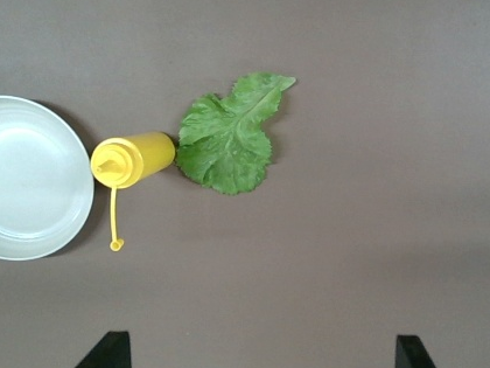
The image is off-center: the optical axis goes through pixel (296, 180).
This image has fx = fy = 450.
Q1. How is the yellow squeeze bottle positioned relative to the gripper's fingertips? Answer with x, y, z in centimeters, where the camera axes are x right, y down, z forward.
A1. (-14.2, -7.8, 24.0)

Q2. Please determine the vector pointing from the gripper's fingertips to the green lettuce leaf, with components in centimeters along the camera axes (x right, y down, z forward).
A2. (-7.4, -9.6, 37.4)

